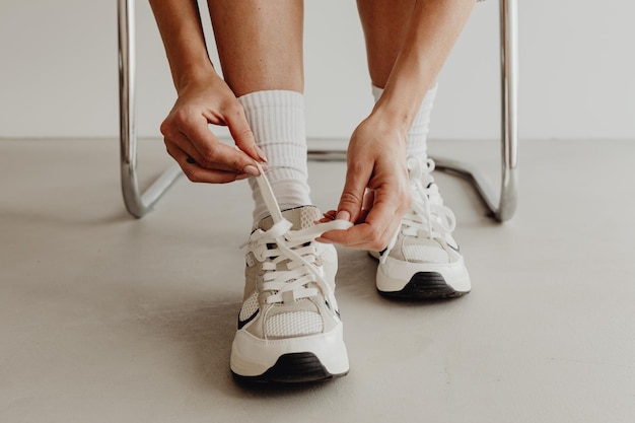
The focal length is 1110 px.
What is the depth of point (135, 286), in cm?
135.9
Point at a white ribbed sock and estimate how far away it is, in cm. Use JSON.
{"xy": [279, 146], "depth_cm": 120.4}
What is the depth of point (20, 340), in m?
1.21
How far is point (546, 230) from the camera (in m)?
1.56
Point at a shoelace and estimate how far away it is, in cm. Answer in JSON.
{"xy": [290, 252], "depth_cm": 115.7}
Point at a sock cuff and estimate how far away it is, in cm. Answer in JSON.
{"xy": [272, 99], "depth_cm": 119.4}
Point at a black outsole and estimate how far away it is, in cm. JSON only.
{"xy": [292, 370], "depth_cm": 109.7}
